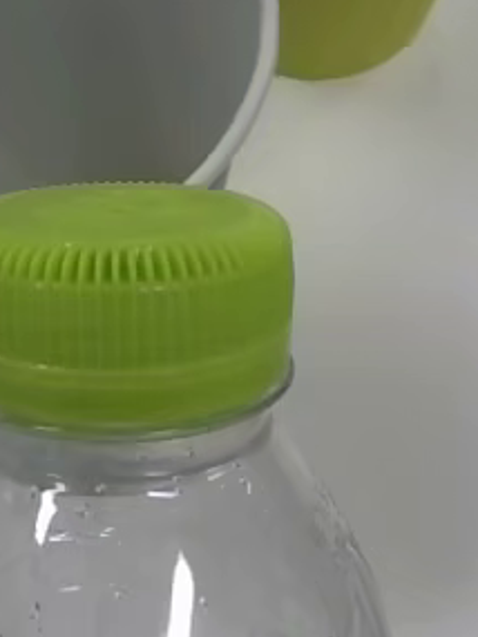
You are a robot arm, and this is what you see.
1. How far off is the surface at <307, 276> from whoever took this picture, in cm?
51.5 cm
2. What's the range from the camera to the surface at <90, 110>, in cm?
43.0 cm
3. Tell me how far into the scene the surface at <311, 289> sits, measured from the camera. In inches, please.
20.1 in
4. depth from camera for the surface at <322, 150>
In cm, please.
55.6 cm
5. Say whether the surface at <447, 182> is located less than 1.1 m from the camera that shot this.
yes
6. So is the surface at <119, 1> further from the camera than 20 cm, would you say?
yes
